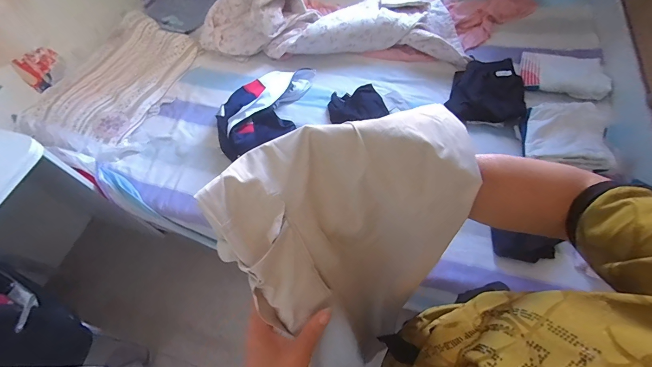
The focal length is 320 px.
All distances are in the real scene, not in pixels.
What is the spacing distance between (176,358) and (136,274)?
400 millimetres

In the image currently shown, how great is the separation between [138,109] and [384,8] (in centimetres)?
108.7

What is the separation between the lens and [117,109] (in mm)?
1269

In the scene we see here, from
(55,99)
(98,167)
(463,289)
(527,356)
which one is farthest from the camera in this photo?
(55,99)

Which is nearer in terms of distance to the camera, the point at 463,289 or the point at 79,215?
the point at 463,289

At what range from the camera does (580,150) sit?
908 millimetres

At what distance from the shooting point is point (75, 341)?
0.924 meters

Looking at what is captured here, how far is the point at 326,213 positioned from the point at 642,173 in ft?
3.398

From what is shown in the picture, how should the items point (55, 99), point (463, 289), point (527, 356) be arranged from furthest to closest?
1. point (55, 99)
2. point (463, 289)
3. point (527, 356)

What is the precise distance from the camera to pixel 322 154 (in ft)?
0.965

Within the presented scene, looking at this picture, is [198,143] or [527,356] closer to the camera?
[527,356]

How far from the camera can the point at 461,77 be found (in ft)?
3.793

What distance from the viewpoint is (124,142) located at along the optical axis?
4.025 ft

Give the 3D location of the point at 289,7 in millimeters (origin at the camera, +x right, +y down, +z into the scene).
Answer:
(-166, -789, 1418)

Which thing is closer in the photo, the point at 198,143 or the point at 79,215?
the point at 198,143

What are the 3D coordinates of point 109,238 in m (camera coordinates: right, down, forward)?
(-0.962, 0.244, 1.404)

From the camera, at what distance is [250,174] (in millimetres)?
276

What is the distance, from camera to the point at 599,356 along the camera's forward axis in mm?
219

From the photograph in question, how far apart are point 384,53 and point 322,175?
1.199m

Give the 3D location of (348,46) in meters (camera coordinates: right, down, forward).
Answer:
(0.093, -0.579, 1.338)

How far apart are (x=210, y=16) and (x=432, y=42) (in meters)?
0.986

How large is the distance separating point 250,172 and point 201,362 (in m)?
1.356

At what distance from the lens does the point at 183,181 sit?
3.786 feet
